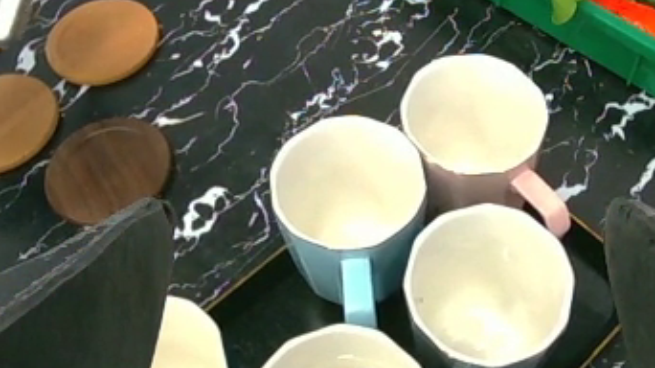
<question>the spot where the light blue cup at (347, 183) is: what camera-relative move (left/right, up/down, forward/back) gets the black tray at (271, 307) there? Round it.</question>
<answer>0.05 meters right / 0.08 meters up / 0.05 meters back</answer>
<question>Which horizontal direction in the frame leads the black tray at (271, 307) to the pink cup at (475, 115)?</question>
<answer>Right</answer>
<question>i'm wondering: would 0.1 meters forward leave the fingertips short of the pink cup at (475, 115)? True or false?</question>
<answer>True</answer>
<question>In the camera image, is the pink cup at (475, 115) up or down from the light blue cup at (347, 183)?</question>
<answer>Up</answer>
